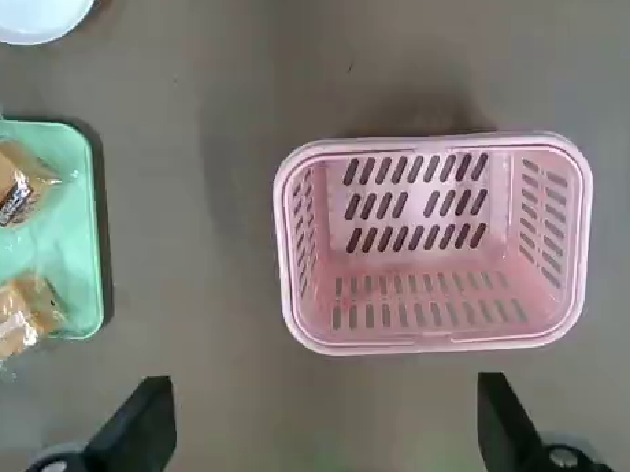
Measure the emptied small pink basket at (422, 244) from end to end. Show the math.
Actual span ≈ 27.3 cm
Opposite edges: (278, 249), (588, 238)
Apparent span = √((588 - 278)² + (249 - 238)²) = 310 px
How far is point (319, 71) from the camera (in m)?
0.574
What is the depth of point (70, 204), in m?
0.614
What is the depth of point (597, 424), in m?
0.681
